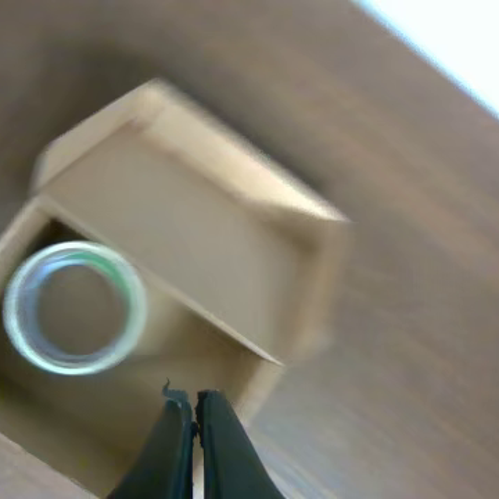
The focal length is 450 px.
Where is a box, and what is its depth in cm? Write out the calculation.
Position in the image: (155, 186)
Endpoints: (40, 459), (248, 144)
Size in the image = sqrt((248 - 40)^2 + (459 - 144)^2) = 377 px
Physical size ≈ 27.2 cm
Distance = focal length * physical size / size in the image = 450 * 27.2 / 377 = 32.5 cm
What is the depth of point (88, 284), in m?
0.38
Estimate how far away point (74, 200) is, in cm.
29.5
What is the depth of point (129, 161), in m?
0.35
